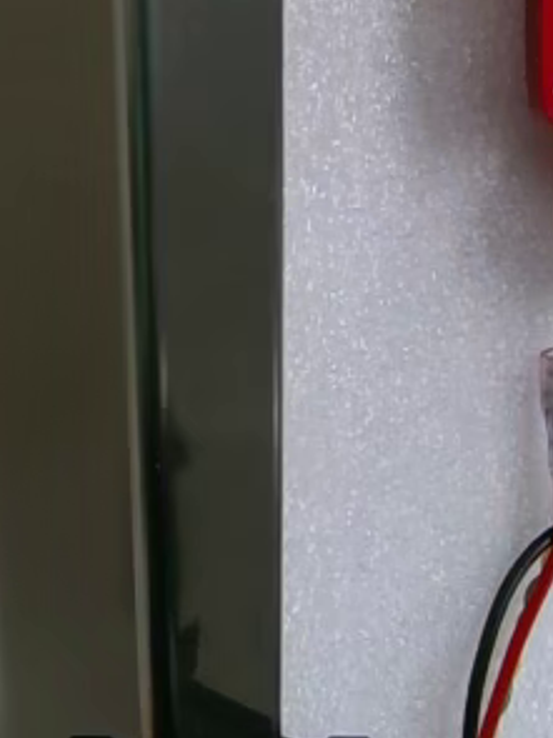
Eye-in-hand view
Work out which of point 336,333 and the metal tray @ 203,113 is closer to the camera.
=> metal tray @ 203,113
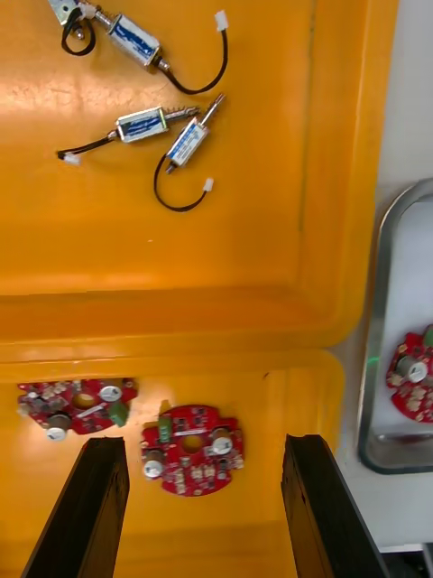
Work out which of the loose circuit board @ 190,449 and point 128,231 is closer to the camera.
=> point 128,231
